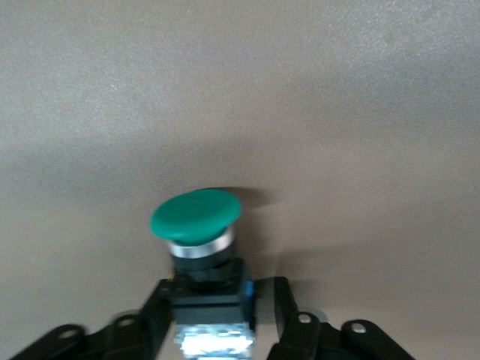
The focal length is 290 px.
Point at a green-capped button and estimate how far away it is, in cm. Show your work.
Pixel: (192, 219)
Opposite edges: (151, 230), (240, 205)
Span in the image = sqrt((240 - 151)^2 + (230 - 205)^2) = 92 px
True span ≈ 3.7 cm
Distance from the camera = focal length * true span / span in the image = 290 * 3.7 / 92 = 11.7 cm
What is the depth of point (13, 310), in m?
0.17
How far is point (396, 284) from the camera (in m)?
0.14
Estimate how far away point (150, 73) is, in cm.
12.6
